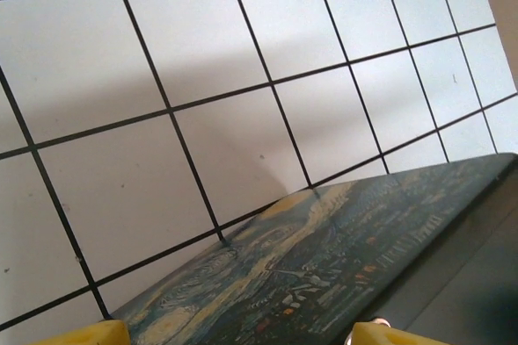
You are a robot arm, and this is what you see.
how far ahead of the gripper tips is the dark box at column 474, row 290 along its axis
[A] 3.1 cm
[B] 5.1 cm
B
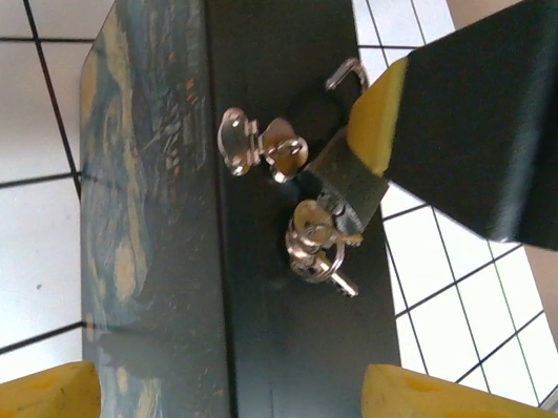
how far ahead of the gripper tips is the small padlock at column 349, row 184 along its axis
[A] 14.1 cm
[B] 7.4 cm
B
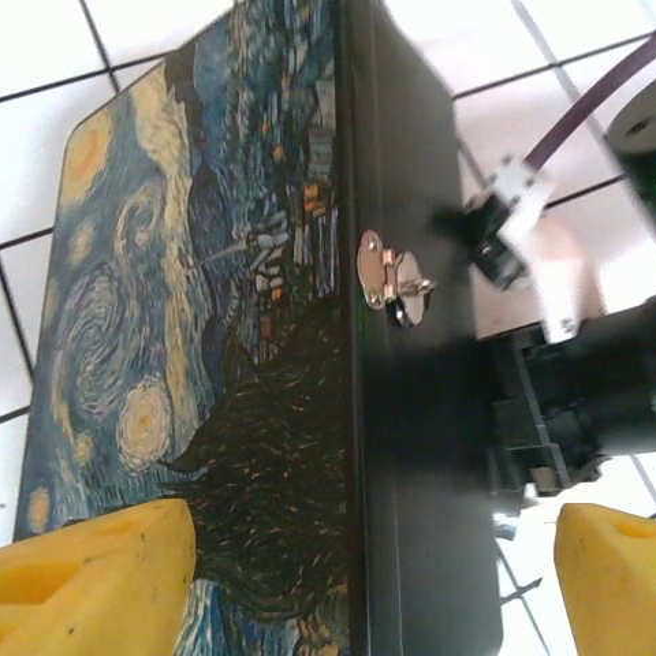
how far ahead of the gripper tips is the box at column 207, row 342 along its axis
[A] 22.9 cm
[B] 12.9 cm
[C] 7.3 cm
C
